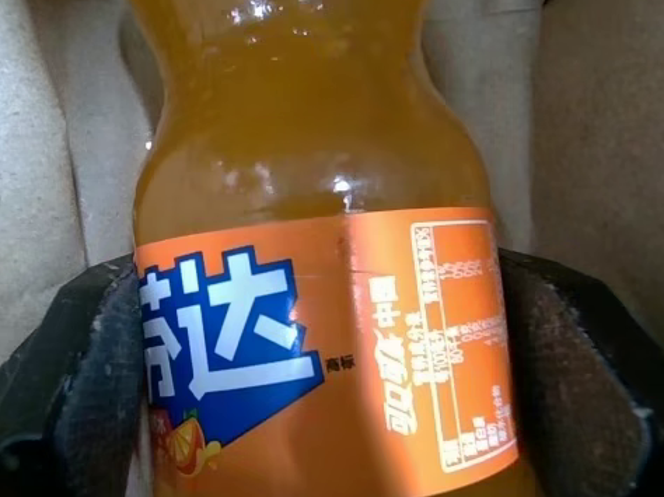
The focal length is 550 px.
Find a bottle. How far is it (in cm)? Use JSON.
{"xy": [308, 245], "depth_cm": 7.1}
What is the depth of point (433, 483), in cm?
6.9
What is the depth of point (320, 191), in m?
0.073
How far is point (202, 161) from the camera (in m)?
0.079
